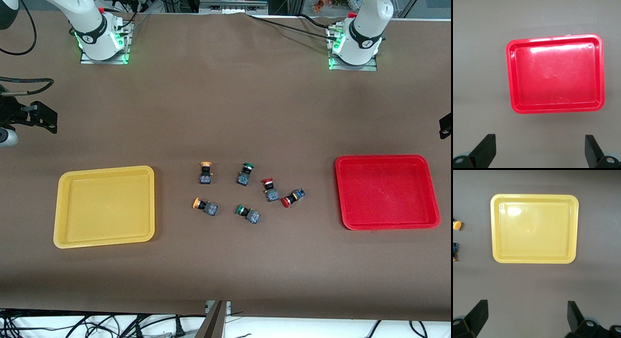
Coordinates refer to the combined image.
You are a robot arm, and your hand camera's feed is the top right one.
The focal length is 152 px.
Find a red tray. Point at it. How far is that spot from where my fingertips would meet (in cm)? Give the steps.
Where the fingertips would meet: pixel (540, 137), depth ≈ 16.4 cm
Red tray: pixel (555, 73), depth ≈ 54.7 cm
Ahead = object depth − fingertip depth = 54.7 − 16.4 = 38.3 cm
Right of the fingertips ≈ 2.8 cm
Down from the fingertips ≈ -8.9 cm
Straight-line distance = √(ahead² + right² + down²) = √(38.3² + 2.8² + (-8.9)²) = 39.4 cm
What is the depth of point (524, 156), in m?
0.605
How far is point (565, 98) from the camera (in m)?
0.557
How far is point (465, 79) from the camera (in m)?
0.580
